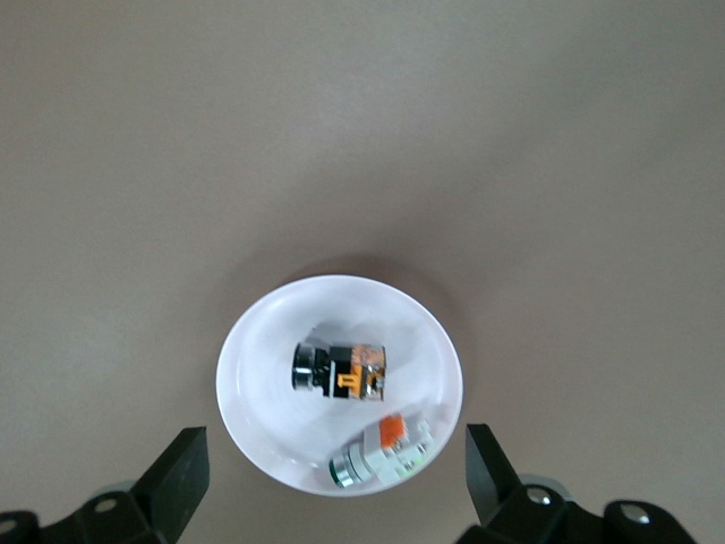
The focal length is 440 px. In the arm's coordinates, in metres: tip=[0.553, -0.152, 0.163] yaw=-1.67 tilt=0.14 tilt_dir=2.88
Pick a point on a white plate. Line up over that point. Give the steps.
White plate: at (288, 430)
Going straight down, the gripper lands at: (353, 297)
Gap right in the image ≈ -0.056 m
Gap up in the image ≈ -0.114 m
Image right, in the arm's axes = (cos(yaw), sin(yaw)) = (cos(-1.67), sin(-1.67)) = (-0.099, -0.995)
Image up, in the arm's axes = (-sin(yaw), cos(yaw)) = (0.995, -0.099)
Move = gap right * image right + gap up * image up = -0.056 * (-0.099, -0.995) + (-0.114) * (0.995, -0.099) = (-0.108, 0.067) m
Target = tip + move = (0.553, -0.152) + (-0.108, 0.067) = (0.445, -0.085) m
Distance to move = sqrt((-0.108)^2 + 0.067^2) = 0.127 m
Already lined up (within 0.02 m)? 0.127 >= 0.02, so no
